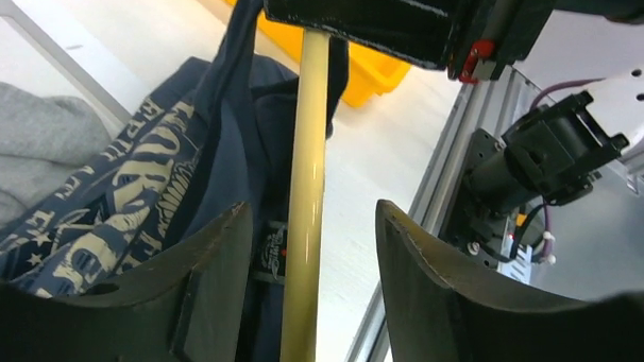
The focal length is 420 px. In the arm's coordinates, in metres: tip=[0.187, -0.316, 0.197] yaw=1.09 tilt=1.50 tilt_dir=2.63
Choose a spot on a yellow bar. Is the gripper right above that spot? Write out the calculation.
Yellow bar: pixel (300, 309)
Spot straight below the gripper: (311, 212)
Error right in the image ≈ 0.001 m
Error up in the image ≈ -0.031 m
Image right, in the arm's axes = (cos(yaw), sin(yaw)) = (cos(1.09), sin(1.09)) = (0.462, 0.887)
Image up, in the arm's axes = (-sin(yaw), cos(yaw)) = (-0.887, 0.462)
Move = error right · image right + error up · image up = 0.001 · (0.462, 0.887) + (-0.031) · (-0.887, 0.462) = (0.028, -0.013) m
Target = tip + move = (0.187, -0.316) + (0.028, -0.013) = (0.215, -0.329) m
Distance to move = √(0.028² + (-0.013)²) = 0.031 m
Lined up (within 0.02 m)? 0.031 ≥ 0.02, so no
